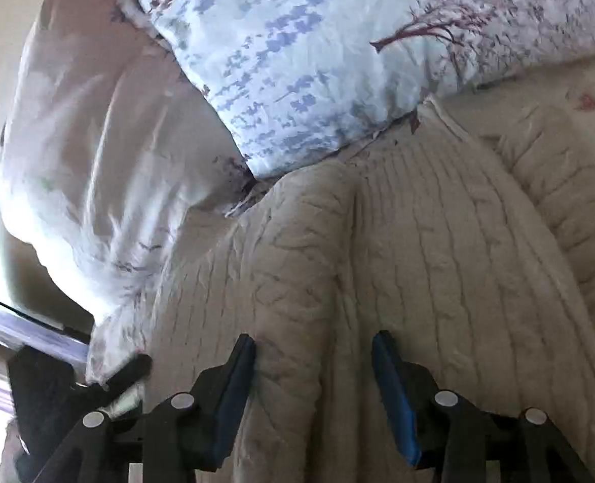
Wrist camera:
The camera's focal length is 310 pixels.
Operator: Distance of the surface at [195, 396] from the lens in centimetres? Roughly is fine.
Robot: 8
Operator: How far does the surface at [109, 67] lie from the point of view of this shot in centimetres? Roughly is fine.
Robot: 21
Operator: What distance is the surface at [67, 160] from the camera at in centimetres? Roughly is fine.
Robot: 25
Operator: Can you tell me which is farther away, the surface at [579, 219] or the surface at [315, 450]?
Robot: surface at [315, 450]
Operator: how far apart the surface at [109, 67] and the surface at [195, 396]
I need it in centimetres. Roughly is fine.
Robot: 28
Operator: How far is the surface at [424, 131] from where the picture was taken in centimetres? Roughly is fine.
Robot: 17
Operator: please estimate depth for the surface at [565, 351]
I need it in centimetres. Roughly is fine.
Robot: 7
